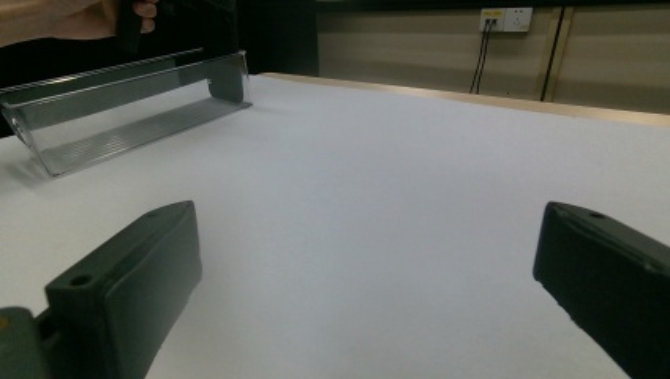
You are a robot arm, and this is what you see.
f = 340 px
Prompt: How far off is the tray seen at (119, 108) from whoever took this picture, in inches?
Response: 13.8 inches

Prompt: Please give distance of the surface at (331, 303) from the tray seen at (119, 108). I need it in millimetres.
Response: 313 millimetres

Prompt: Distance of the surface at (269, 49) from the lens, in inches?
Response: 51.8 inches

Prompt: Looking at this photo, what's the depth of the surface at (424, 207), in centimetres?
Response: 24.8 centimetres

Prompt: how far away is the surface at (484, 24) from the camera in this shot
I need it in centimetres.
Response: 130.0 centimetres

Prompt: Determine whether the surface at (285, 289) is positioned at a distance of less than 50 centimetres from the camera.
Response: yep

